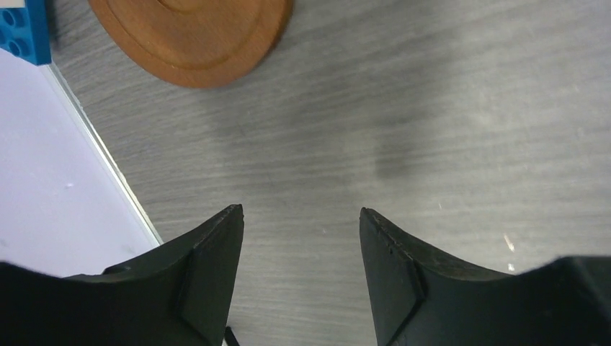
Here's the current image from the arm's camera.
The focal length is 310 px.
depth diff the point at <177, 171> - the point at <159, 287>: 14.6 cm.
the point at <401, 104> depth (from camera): 14.4 cm.
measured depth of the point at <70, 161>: 24.3 cm.
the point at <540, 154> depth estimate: 13.6 cm.
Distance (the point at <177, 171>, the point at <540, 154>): 20.4 cm.
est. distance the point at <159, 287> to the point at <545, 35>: 15.1 cm.
